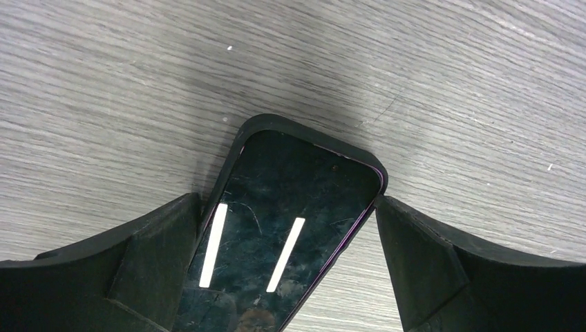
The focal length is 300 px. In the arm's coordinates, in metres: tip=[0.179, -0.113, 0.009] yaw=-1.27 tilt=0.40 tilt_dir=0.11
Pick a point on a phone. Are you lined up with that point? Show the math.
Phone: pixel (300, 185)
Spot straight below the gripper: (286, 203)
Error right in the picture ≈ 0.006 m
Error up in the picture ≈ 0.015 m
Picture right, in the arm's axes = (cos(yaw), sin(yaw)) = (cos(-1.27), sin(-1.27)) = (0.296, -0.955)
Picture up, in the arm's axes = (-sin(yaw), cos(yaw)) = (0.955, 0.296)
Move = error right * picture right + error up * picture up = 0.006 * (0.296, -0.955) + 0.015 * (0.955, 0.296) = (0.016, -0.001) m
Goal = tip + move = (0.179, -0.113) + (0.016, -0.001) = (0.195, -0.114) m
Length of the move = sqrt(0.016^2 + (-0.001)^2) = 0.016 m
Lined up (within 0.02 m)? 0.016 < 0.02, so yes
